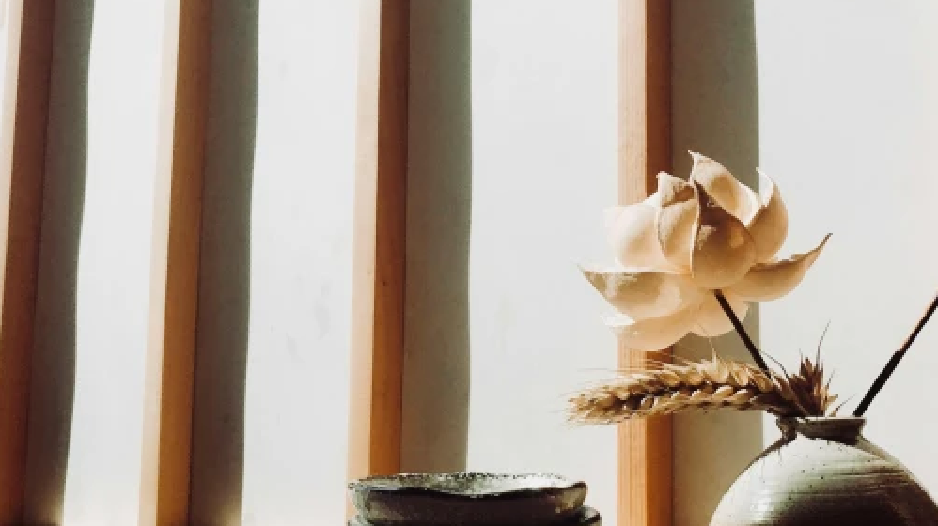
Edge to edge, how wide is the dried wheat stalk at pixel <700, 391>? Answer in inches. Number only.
0.8

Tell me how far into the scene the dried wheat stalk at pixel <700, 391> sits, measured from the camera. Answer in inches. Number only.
26.2

